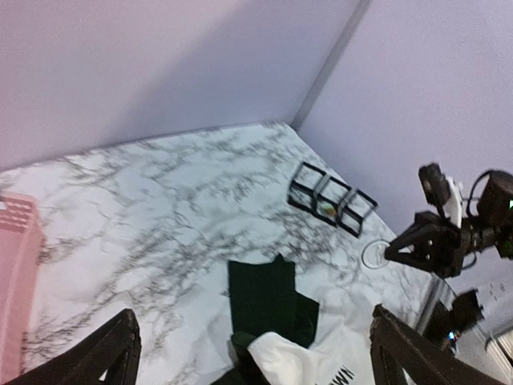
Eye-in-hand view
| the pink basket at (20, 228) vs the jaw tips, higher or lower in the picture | Higher. |
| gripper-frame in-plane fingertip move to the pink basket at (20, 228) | Left: 362 mm / down: 100 mm. |
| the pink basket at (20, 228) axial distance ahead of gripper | 195 mm. |
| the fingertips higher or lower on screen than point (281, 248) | Lower. |
